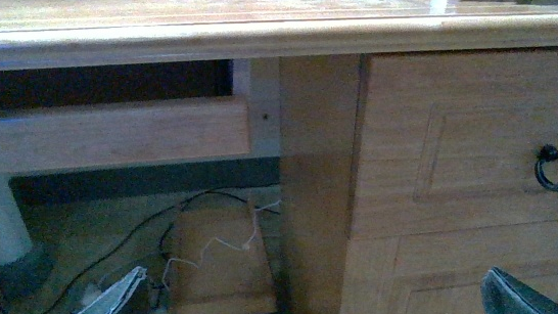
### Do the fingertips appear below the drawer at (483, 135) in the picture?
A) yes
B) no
A

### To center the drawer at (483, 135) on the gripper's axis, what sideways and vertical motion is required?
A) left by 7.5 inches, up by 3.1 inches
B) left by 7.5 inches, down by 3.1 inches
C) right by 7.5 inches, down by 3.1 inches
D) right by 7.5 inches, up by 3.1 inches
C

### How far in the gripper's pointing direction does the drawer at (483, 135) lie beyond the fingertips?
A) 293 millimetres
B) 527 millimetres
A

